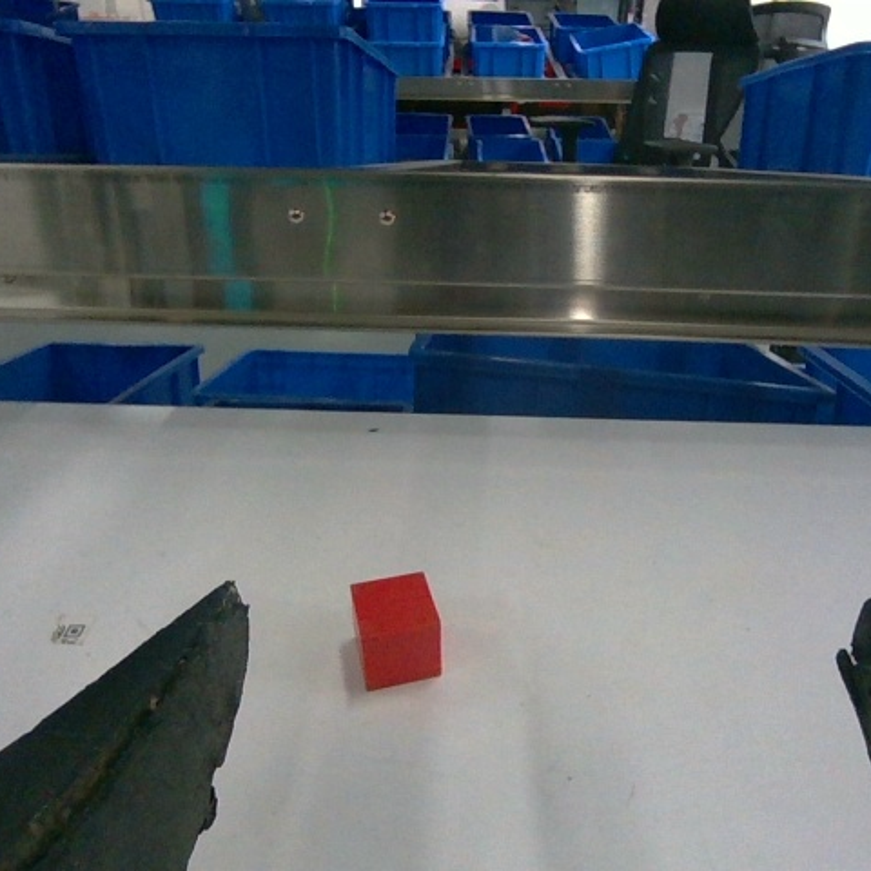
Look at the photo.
* **the block observed depth:** 0.32 meters.
* **gripper opening for the block:** 0.04 meters.
